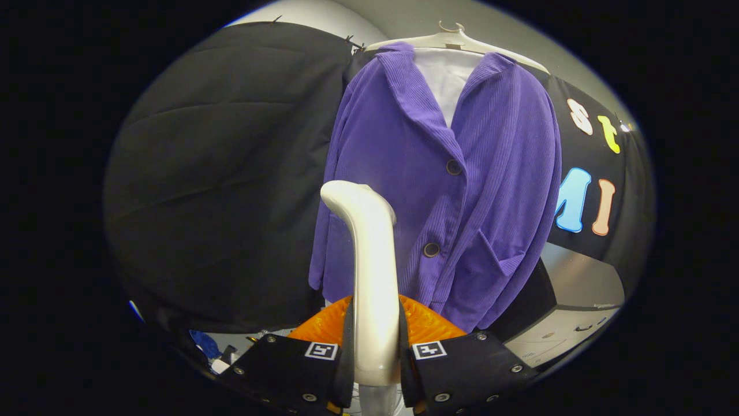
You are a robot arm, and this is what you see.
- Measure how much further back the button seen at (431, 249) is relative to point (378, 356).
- 15.8 centimeters
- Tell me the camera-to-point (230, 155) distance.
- 53.6 centimeters
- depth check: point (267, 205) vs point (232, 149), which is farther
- Point (267, 205)
